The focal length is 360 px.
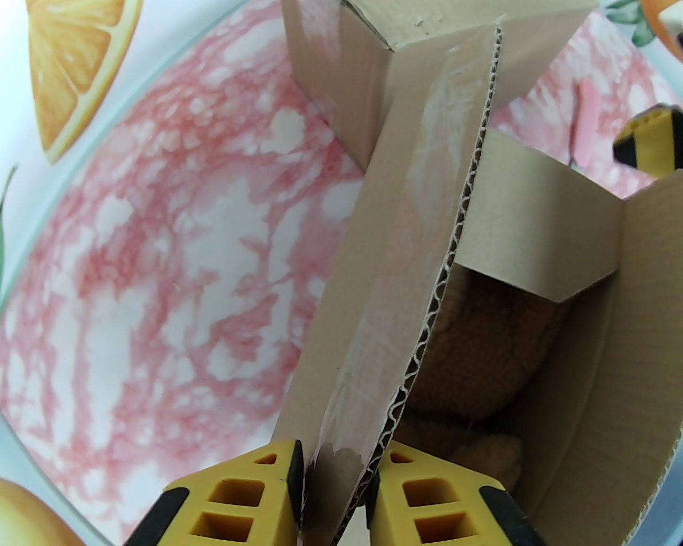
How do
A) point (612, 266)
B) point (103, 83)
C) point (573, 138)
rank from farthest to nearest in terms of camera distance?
point (573, 138)
point (103, 83)
point (612, 266)

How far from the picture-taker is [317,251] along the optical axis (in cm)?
30.0

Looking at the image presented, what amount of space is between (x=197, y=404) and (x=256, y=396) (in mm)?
57

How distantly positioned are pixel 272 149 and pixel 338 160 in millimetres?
61

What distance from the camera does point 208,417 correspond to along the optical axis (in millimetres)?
287

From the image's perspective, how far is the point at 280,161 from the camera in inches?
12.11

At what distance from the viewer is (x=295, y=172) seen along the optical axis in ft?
1.006

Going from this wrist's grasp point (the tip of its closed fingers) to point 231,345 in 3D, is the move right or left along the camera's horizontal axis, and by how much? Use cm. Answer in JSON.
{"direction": "left", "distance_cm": 8.0}

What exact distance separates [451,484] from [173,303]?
0.286 meters

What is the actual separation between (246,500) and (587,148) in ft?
1.463

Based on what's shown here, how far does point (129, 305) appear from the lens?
0.295m

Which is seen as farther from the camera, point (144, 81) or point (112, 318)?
point (144, 81)

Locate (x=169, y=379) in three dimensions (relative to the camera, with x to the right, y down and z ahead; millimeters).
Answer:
(-147, 94, 289)

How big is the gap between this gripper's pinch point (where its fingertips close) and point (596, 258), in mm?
143

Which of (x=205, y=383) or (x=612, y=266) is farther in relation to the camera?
(x=205, y=383)

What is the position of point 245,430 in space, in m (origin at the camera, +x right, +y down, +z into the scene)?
(-0.076, 0.136, 0.286)

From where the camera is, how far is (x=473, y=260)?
0.423 feet

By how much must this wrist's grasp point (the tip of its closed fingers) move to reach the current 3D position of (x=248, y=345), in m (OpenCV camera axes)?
(-0.065, 0.014, 0.201)

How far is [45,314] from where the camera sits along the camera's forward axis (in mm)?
294

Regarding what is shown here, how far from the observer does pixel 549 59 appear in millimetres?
238

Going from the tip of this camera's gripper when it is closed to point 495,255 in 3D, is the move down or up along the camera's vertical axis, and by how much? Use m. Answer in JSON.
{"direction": "up", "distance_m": 0.053}

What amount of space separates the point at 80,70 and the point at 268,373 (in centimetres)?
35.6

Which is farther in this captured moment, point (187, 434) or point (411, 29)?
point (187, 434)

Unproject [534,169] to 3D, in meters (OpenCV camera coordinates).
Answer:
(0.089, -0.046, 0.134)

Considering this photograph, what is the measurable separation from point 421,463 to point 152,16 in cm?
43.0

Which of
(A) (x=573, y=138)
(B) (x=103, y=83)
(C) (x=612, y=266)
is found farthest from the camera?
(A) (x=573, y=138)

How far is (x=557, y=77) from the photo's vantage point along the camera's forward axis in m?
0.322
